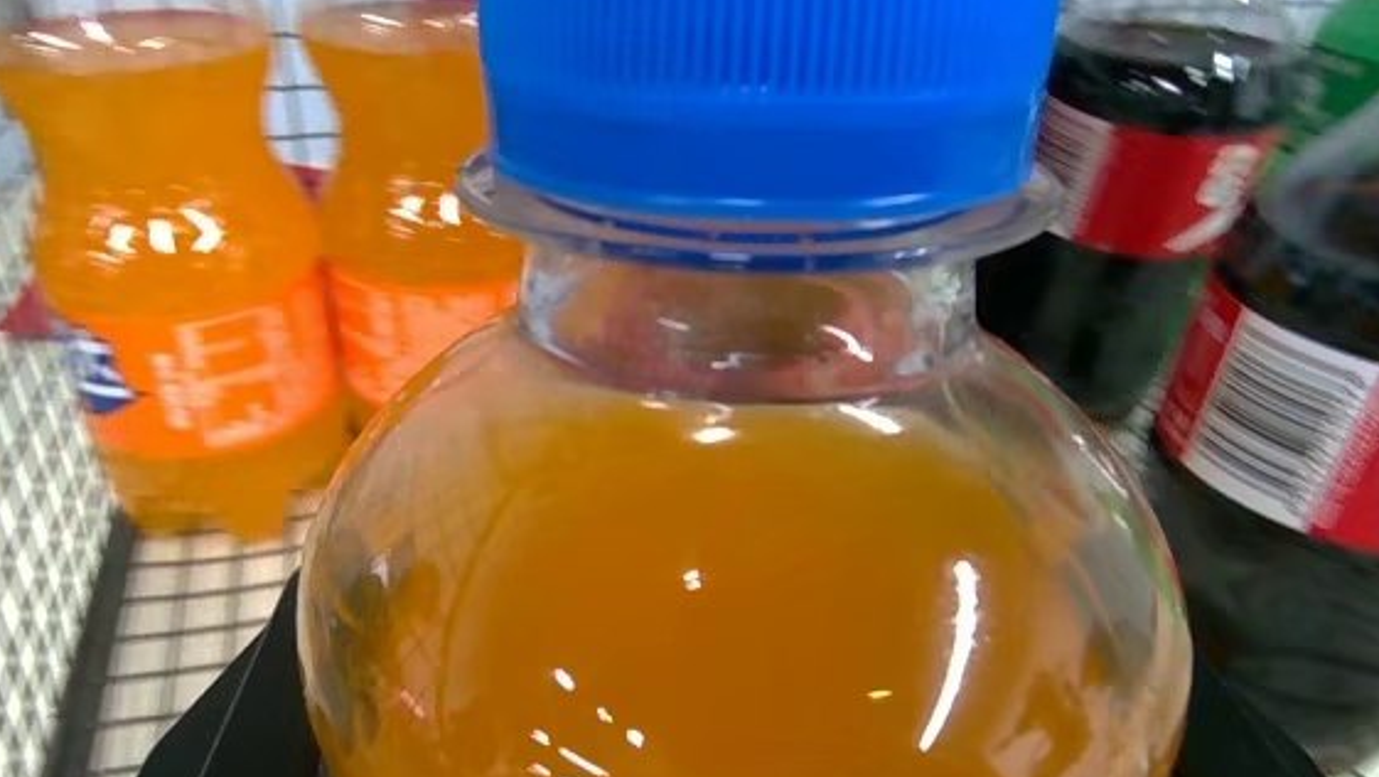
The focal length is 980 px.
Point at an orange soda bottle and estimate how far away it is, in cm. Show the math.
Position in the image: (124, 45)
Opposite edges: (35, 227), (276, 160)
Size in pixels = √((276 - 35)² + (227 - 160)²) = 250 px
Physical size ≈ 5.5 cm
Depth = focal length × physical size / size in pixels = 980 × 5.5 / 250 = 21.6 cm
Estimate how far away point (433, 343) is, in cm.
23.3
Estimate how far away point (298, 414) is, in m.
0.237
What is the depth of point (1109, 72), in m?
0.235
